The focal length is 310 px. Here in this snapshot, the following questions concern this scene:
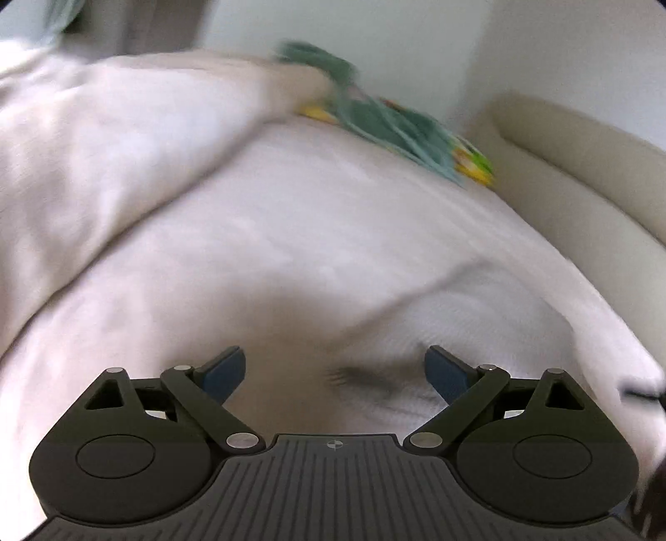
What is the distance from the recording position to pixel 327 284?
282mm

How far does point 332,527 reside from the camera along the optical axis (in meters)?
0.038

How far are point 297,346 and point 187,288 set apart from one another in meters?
0.090

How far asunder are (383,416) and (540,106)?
1587mm

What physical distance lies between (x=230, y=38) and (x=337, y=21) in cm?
79.8

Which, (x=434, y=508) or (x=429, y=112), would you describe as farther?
(x=429, y=112)

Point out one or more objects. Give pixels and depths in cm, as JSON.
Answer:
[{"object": "cream padded headboard", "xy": [582, 175], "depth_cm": 85.7}, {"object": "rolled beige duvet", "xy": [104, 137], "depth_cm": 16.6}]

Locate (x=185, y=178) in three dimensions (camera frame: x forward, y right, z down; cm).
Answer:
(27.3, -14.6, -9.8)

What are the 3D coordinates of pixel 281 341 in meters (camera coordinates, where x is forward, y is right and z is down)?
(0.210, -0.036, 0.044)

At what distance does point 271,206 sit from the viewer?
0.369m

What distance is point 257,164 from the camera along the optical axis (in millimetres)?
475

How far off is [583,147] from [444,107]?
1613 millimetres

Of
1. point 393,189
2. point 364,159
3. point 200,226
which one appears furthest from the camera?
point 364,159

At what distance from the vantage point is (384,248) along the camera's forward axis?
1.288 ft

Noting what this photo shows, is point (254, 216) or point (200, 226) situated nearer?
point (200, 226)

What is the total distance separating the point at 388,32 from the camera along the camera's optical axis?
178.2 cm

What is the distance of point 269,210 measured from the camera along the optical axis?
35.9 centimetres

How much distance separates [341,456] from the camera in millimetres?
54
